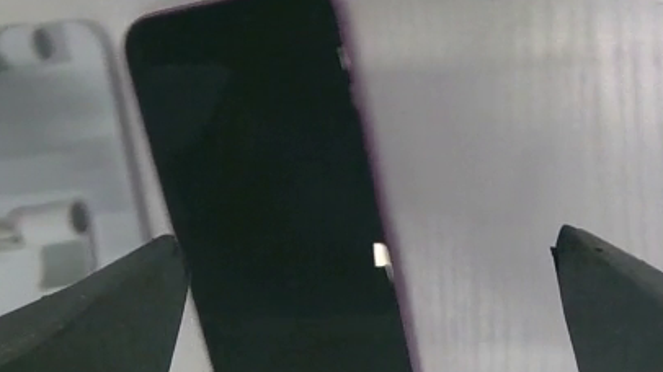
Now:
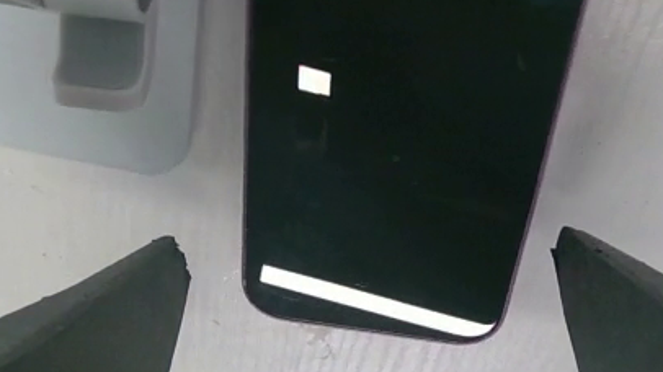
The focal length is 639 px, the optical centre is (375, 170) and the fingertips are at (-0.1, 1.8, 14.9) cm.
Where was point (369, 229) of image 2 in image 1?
[299, 343]
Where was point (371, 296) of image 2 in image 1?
out of view
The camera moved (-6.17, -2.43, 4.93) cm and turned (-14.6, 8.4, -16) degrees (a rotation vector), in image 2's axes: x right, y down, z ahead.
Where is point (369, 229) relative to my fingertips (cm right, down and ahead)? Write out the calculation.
Match in image 1: (299, 343)
Lens distortion: small
With the camera's turn undone = (299, 343) rotated by (14.6, -8.4, 16) degrees = (183, 140)
Disparity in x = 183 - 369 = -186 px
Pixels from centre = 183 - 375 = -192 px
Depth = (focal length × move right - pixels from centre × move ahead) / disparity = (639 × (-6.17) - (-192) × 4.93) / (-186) = (-3942.63 - (-946.56)) / (-186) = -2996.07 / (-186) = 16.1 cm
Right of the camera = (x - centre x) × depth / focal length = (369 - 375) × 16.1 / 639 = -0.2 cm
Down from the camera = (y - centre y) × depth / focal length = (229 - 170) × 16.1 / 639 = 1.5 cm
Offset = (right, down, depth) - fingertips = (-0.2, 1.5, 16.1) - (-0.1, 1.8, 14.9) = (-0.1, -0.3, 1.2) cm
Between the fingers? maybe
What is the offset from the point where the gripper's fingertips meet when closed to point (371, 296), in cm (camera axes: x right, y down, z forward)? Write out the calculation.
Match in image 1: out of view, so can't triangulate
Depth ≈ 16.9 cm
Right of the camera = (x - centre x) × depth / focal length = (371 - 375) × 16.9 / 639 = -0.1 cm
Down from the camera = (y - centre y) × depth / focal length = (296 - 170) × 16.9 / 639 = 3.3 cm
Offset = (right, down, depth) - fingertips = (-0.1, 3.3, 16.9) - (-0.1, 1.8, 14.9) = (0.0, 1.5, 2.0) cm
Between the fingers? no
